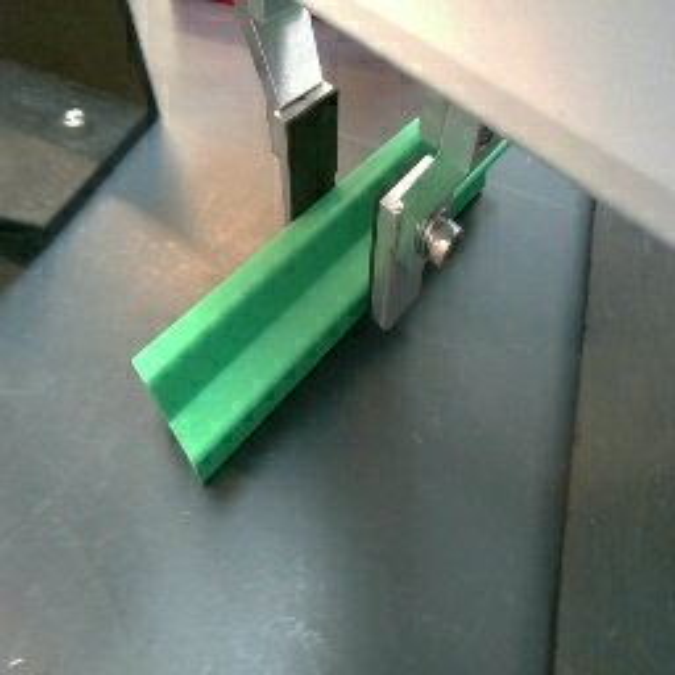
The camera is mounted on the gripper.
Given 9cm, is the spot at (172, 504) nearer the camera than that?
No
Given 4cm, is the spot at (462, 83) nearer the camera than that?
No
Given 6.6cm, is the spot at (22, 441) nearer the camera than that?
No
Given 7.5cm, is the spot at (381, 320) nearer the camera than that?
No
